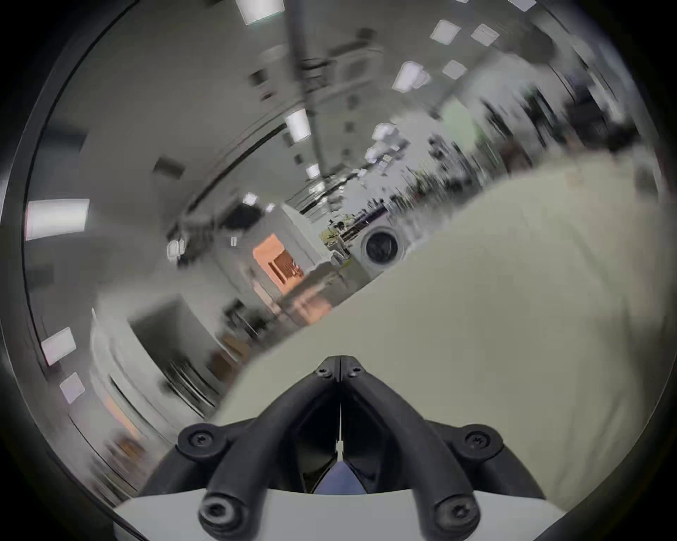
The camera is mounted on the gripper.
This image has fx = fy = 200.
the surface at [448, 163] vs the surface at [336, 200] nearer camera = the surface at [448, 163]
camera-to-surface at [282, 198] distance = 29 feet
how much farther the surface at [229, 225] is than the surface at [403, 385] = 17 feet
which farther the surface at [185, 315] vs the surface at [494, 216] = the surface at [185, 315]
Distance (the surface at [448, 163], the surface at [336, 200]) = 18 feet
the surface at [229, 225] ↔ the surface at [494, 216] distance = 21 feet
